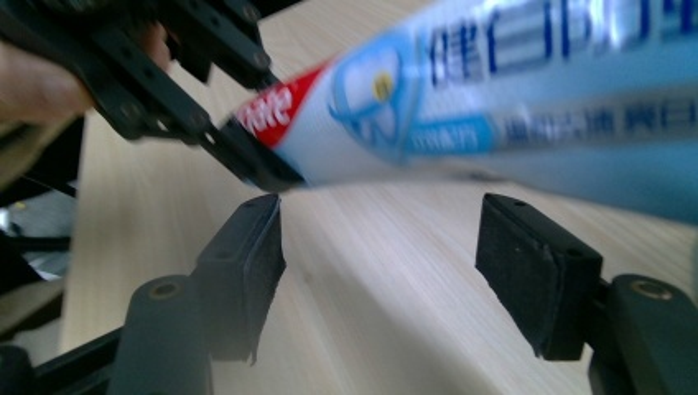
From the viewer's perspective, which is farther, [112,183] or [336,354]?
[112,183]

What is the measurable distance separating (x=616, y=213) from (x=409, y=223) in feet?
0.352

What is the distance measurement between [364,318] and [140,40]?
0.163 m

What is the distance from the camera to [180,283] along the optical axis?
69 millimetres

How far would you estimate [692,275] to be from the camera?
157 millimetres

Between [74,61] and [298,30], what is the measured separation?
36.0 cm

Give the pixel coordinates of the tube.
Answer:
[527,107]

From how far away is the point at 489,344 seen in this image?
159 millimetres

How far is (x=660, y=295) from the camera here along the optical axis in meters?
0.062

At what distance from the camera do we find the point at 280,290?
0.666ft

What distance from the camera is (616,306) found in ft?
0.207

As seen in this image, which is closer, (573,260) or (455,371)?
(573,260)

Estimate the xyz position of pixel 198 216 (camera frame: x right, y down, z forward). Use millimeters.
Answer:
(-110, 14, 263)

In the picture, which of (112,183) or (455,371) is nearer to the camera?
(455,371)

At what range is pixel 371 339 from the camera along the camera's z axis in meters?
0.172

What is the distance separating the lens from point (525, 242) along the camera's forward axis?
0.080 m

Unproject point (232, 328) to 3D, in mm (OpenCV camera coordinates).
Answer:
(-24, 27, 73)
